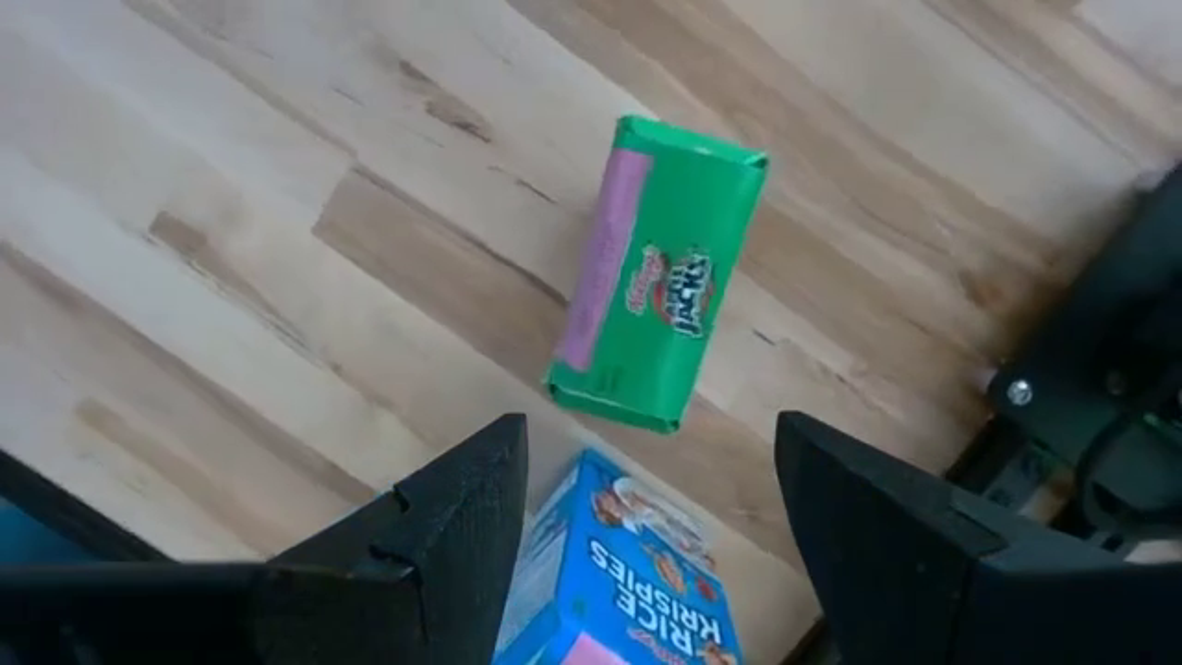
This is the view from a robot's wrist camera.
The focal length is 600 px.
vertically in the picture, does the green box near (658, 278) go down or up to reach the blue box near (619, 582)? Answer: down
is a 70 mm opening between the fingers too small for the green box near (658, 278)? Write 1 for yes and 0 for no. Answer: 0
